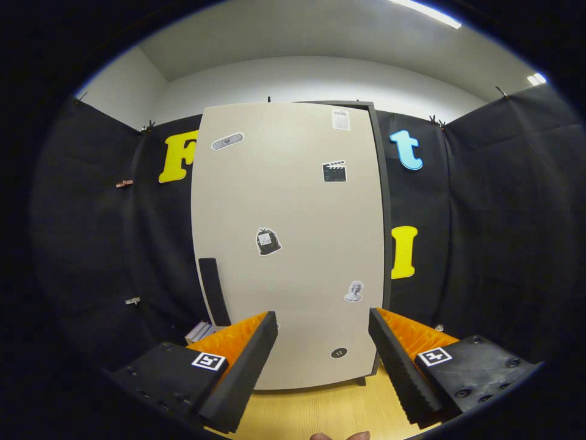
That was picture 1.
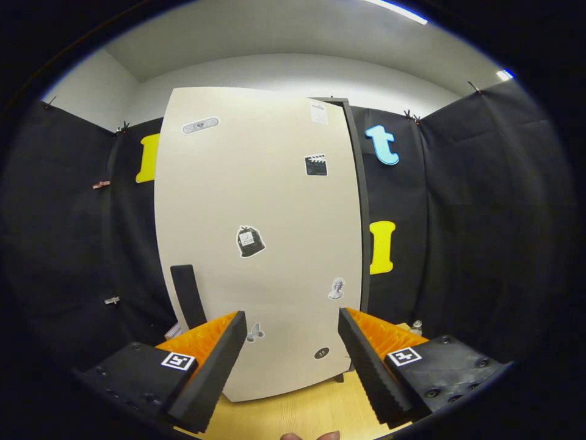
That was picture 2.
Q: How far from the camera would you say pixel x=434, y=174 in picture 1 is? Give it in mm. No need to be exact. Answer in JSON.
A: {"result_mm": 943}
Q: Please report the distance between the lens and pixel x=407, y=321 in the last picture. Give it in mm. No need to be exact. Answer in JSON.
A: {"result_mm": 1037}
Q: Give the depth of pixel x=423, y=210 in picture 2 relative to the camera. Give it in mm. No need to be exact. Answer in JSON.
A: {"result_mm": 1028}
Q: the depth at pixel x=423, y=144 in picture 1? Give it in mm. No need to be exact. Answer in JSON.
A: {"result_mm": 954}
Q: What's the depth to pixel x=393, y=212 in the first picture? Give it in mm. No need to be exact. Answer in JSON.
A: {"result_mm": 950}
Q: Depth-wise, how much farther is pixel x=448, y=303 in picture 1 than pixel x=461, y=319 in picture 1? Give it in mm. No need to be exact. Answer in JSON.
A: {"result_mm": 148}
